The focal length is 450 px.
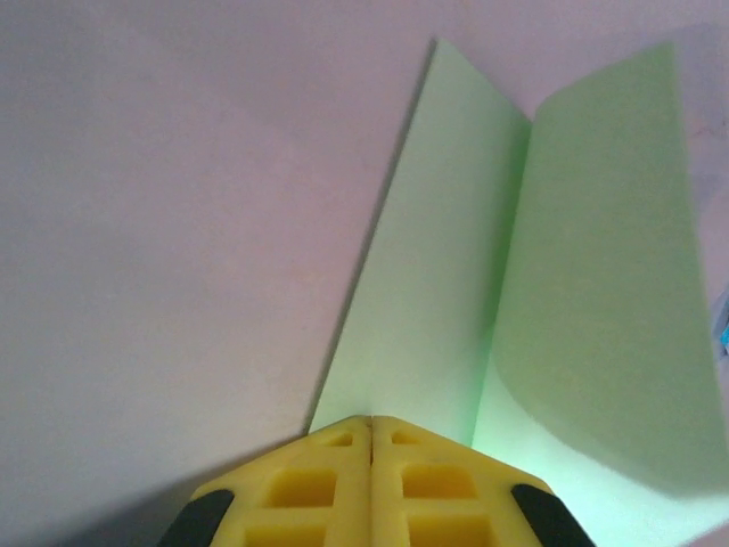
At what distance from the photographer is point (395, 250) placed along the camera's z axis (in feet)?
0.280

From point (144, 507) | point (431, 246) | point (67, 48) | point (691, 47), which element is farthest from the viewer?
point (691, 47)

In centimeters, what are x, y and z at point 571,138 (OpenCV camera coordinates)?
(4.4, -2.9, 9.5)

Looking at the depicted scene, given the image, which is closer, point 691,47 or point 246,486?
point 246,486

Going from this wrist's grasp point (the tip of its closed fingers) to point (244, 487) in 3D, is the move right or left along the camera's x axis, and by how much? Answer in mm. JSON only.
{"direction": "left", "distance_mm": 19}

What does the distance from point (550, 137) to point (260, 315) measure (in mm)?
74

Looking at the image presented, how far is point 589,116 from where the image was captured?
93 millimetres

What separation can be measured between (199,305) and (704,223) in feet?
0.889

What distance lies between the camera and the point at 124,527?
0.211ft

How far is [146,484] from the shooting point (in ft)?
0.213

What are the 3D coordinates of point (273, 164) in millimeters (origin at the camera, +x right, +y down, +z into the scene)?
(-13, -15, 64)

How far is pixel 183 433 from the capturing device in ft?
0.218

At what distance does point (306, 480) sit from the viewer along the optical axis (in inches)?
2.85

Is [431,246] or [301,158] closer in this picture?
[301,158]

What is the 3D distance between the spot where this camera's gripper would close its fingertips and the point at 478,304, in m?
0.041

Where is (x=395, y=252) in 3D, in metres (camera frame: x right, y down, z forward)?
(0.006, -0.004, 0.086)

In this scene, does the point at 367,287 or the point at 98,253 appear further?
the point at 367,287

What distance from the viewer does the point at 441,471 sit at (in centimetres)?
7.1

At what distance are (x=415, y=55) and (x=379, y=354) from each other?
0.183 ft

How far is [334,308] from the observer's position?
79 millimetres

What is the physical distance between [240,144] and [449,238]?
0.050 m

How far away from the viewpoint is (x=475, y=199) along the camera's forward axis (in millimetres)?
97

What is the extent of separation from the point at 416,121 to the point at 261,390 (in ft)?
0.176

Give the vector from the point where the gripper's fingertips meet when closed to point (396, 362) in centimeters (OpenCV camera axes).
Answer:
(0.5, -1.6, 0.2)

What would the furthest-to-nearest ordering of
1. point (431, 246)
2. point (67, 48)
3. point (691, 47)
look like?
point (691, 47)
point (431, 246)
point (67, 48)

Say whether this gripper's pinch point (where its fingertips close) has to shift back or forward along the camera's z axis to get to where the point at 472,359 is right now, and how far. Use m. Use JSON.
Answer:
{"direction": "forward", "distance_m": 0.021}

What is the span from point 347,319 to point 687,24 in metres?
0.156
